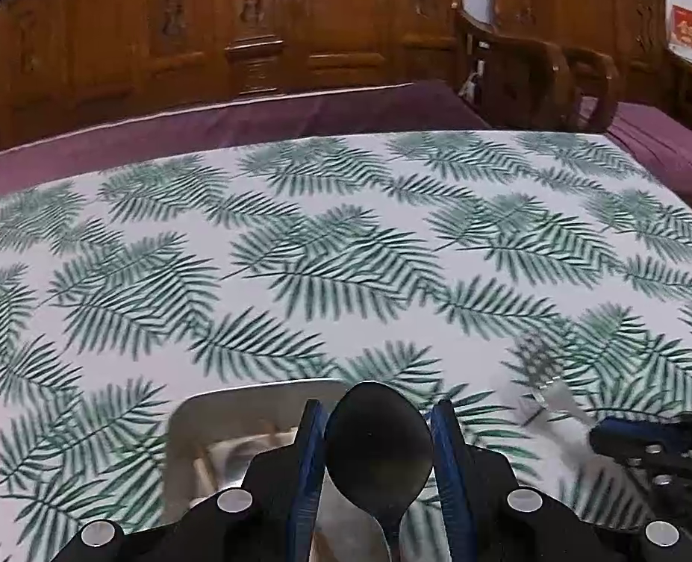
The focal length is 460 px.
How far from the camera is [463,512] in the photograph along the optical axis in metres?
0.08

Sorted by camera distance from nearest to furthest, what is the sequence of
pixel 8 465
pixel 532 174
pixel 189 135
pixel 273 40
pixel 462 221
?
pixel 8 465 → pixel 462 221 → pixel 532 174 → pixel 189 135 → pixel 273 40

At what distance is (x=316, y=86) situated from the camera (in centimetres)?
119.7

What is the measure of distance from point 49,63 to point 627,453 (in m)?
1.53

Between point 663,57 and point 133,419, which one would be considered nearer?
point 133,419

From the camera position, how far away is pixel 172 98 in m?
1.15

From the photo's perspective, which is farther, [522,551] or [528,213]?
[528,213]

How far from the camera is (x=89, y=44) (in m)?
1.04

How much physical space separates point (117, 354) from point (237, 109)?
905mm

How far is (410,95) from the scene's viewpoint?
1.15 metres

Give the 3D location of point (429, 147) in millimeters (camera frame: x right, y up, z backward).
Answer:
(119, 195, -639)

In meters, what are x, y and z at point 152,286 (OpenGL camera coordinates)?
(-0.188, -0.004, -0.419)

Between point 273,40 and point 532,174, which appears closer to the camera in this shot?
point 532,174

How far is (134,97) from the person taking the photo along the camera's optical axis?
3.715 feet

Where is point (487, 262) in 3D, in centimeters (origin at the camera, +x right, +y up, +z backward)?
(13.8, 1.9, -43.5)

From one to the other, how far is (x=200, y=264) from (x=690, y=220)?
0.63 meters

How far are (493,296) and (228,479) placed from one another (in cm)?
27.0

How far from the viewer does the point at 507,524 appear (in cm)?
7.2

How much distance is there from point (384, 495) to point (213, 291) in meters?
0.33

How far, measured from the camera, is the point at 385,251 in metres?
0.45

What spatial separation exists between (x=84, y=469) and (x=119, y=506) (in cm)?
4.4

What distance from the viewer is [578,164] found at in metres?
0.61

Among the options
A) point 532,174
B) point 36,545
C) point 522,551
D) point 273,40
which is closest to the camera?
point 522,551
